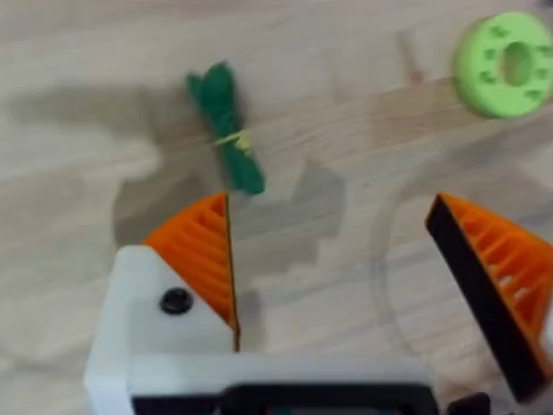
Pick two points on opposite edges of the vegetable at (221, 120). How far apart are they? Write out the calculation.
Actual span ≈ 9.8 cm
Opposite edges: (206, 71), (243, 192)
Apparent span = √((243 − 206)² + (192 − 71)²) = 127 px
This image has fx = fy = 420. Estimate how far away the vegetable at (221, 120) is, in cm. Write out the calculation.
Depth = focal length × actual span ÷ apparent span = 420 × 9.8 ÷ 127 = 32.4 cm
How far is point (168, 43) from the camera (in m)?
0.32
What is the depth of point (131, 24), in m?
0.32
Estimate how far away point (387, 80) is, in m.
0.37
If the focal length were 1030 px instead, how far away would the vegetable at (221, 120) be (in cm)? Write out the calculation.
Depth = focal length × actual span ÷ apparent span = 1030 × 9.8 ÷ 127 = 79.5 cm
